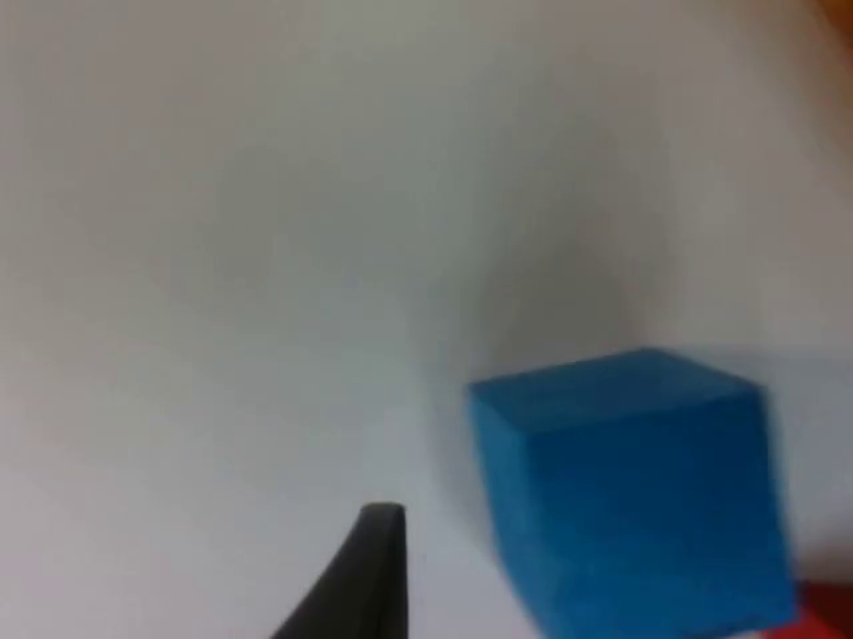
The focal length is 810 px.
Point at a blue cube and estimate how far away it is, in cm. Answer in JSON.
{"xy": [627, 462], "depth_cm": 15.7}
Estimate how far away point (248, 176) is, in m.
0.186
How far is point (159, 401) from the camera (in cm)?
18.8
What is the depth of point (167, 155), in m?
0.182
